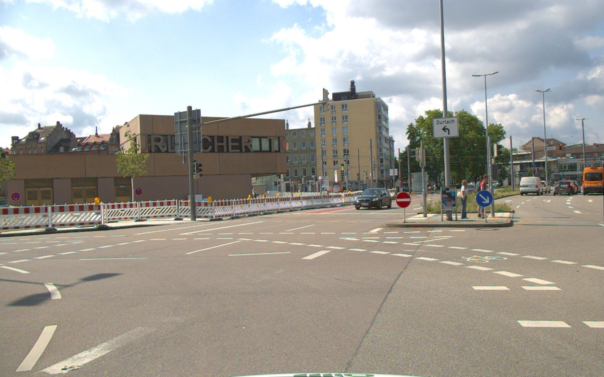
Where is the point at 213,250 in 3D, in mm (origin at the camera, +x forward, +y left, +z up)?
(12643, 2338, -1556)

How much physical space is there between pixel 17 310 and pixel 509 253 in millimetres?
9251

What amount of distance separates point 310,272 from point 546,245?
255 inches

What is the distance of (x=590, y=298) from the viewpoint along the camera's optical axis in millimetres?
6664

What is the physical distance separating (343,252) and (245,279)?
156 inches

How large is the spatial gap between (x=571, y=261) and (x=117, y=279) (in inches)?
330

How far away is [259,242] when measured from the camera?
14.5m

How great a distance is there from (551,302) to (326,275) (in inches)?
141

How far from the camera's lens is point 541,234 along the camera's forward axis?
48.2 ft

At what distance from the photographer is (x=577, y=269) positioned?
8.84 meters

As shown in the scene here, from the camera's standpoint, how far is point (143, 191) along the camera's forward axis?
131 feet

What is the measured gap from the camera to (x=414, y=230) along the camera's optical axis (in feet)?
56.4

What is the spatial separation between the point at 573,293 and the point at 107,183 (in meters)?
36.9

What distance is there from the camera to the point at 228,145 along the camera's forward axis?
144 ft

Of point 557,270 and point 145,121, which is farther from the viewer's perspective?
point 145,121

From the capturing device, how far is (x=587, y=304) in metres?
6.35

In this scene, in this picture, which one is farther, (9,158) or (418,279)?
(9,158)

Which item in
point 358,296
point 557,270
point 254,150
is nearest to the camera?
point 358,296

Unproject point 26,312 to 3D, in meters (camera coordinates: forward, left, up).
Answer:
(6.50, 3.59, -1.55)

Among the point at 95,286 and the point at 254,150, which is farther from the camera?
the point at 254,150

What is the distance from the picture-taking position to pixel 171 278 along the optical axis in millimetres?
8826

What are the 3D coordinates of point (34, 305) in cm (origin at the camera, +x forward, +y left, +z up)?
(682, 366, -153)

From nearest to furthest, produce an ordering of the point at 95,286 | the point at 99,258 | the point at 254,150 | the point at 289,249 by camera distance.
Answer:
the point at 95,286 < the point at 99,258 < the point at 289,249 < the point at 254,150
